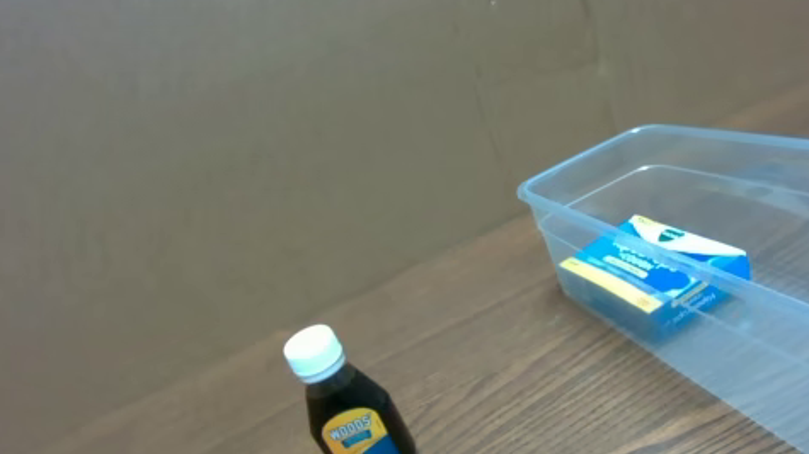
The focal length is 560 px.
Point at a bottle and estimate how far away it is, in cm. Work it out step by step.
Pixel: (361, 434)
Edge pixels: (310, 427), (382, 388)
Apparent span = sqrt((382 - 310)^2 + (427 - 388)^2) = 82 px
Actual span: about 4.8 cm
Distance from the camera = focal length * actual span / apparent span = 560 * 4.8 / 82 = 32.8 cm
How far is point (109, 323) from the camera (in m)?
0.558
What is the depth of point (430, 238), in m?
0.624
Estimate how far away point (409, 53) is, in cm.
54.2
